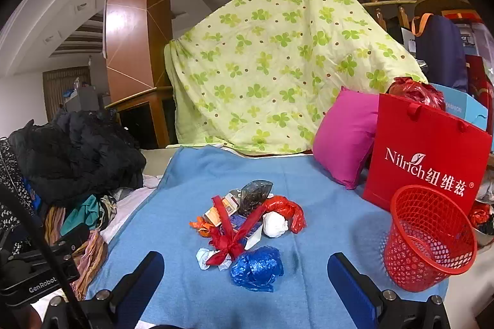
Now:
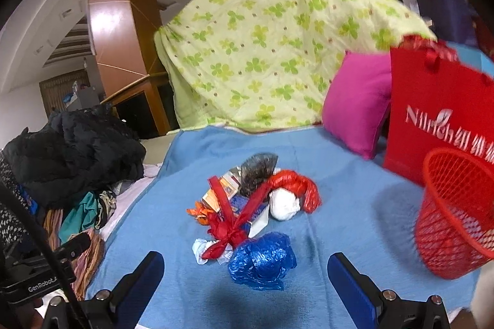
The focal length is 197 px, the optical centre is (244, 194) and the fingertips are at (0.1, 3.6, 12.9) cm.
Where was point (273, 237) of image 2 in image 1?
[267, 249]
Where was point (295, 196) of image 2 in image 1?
[284, 219]
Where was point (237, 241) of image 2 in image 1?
[236, 252]
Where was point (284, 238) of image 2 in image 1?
[275, 251]
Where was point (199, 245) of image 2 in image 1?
[202, 253]
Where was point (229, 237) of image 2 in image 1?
[229, 248]
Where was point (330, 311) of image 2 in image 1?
[309, 311]
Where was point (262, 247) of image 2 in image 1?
[258, 257]
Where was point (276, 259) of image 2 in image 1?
[269, 267]
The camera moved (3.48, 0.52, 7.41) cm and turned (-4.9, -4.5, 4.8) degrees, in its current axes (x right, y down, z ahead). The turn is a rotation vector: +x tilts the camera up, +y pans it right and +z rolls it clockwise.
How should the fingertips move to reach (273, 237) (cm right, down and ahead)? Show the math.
In image 1: (267, 249)
Lens distortion: small
Corrected for the turn = (267, 249) rotated by (4.9, 4.5, -4.8) degrees = (286, 229)
Shift in x = 286 - 273 = 13 px
Pixels from centre = 286 - 244 = 42 px
Depth = (focal length * move right - pixels from centre * move ahead) / shift = (197 * 3.48 - 42 * 7.41) / 13 = (685.56 - 311.22) / 13 = 374.34 / 13 = 28.8 cm
Right of the camera ~ 4.4 cm
Down from the camera ~ 6.4 cm
Offset = (right, down, depth) - fingertips = (4.4, 6.4, 28.8) - (0.1, 3.6, 12.9) = (4.3, 2.8, 15.9) cm
Between the fingers? no
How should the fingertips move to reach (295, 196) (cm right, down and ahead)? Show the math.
In image 1: (284, 219)
Lens distortion: small
Corrected for the turn = (284, 219) rotated by (4.9, 4.5, -4.8) degrees = (301, 198)
Shift in x = 301 - 295 = 6 px, too small to triangulate
Depth ~ 37.7 cm
Right of the camera ~ 10.0 cm
Down from the camera ~ 0.5 cm
Offset = (right, down, depth) - fingertips = (10.0, 0.5, 37.7) - (0.1, 3.6, 12.9) = (9.9, -3.1, 24.8) cm
Between the fingers? no
